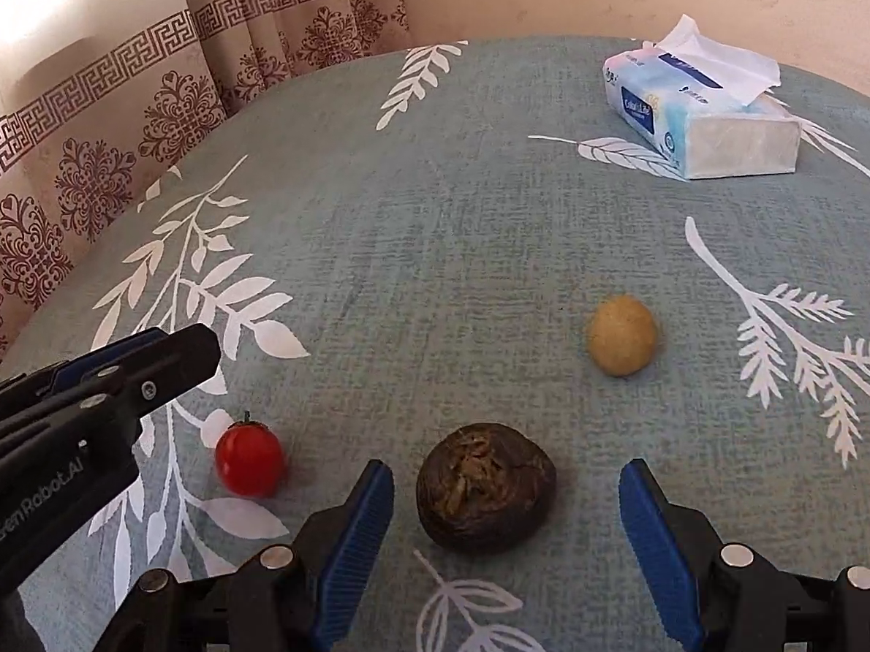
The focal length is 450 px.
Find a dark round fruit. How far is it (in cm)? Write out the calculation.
Position in the image: (485, 482)
Endpoints: (419, 475), (551, 503)
Size in the image = sqrt((551 - 419)^2 + (503 - 475)^2) = 135 px
True size ≈ 3.8 cm
Depth = focal length * true size / size in the image = 450 * 3.8 / 135 = 12.7 cm
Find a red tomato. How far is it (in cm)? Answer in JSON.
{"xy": [249, 455], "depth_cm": 13.3}
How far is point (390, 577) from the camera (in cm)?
12.4
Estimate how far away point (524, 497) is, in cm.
11.9
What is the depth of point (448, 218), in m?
0.227
